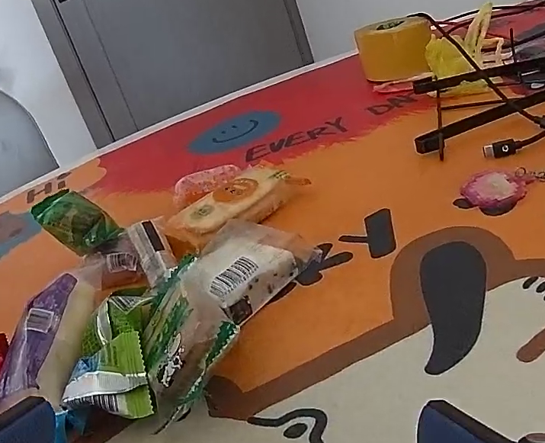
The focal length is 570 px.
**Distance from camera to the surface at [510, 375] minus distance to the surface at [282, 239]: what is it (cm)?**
-9.4

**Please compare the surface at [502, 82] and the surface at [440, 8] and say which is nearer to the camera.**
surface at [502, 82]

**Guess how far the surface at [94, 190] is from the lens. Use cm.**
54.4

